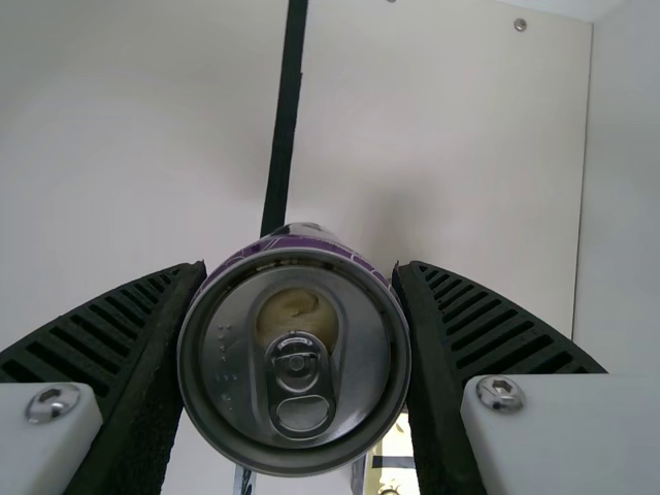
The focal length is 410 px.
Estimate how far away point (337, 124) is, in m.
0.378
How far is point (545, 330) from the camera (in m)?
0.081
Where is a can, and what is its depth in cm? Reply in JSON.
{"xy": [294, 350], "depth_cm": 9.2}
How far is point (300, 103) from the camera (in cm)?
37.3
